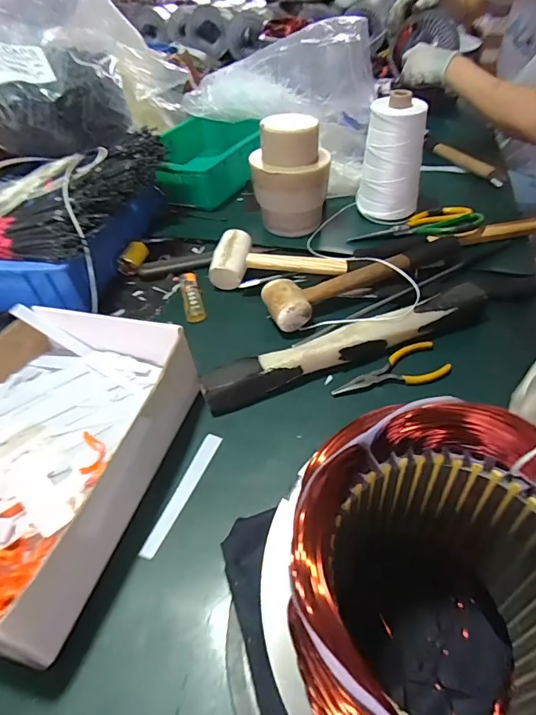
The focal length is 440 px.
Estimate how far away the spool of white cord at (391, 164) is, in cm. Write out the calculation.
Edges: (399, 89), (384, 222)
Actual size ~ 19.6 cm
Size in pixels = sqrt((399 - 384)**2 + (222 - 89)**2) = 134 px
Distance = focal length * actual size / size in pixels = 440 * 19.6 / 134 = 64.4 cm
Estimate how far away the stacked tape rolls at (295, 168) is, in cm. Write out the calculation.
Edges: (289, 113), (289, 237)
Actual size ~ 17.3 cm
Size in pixels = 237 - 113 = 124 px
Distance = focal length * actual size / size in pixels = 440 * 17.3 / 124 = 61.4 cm
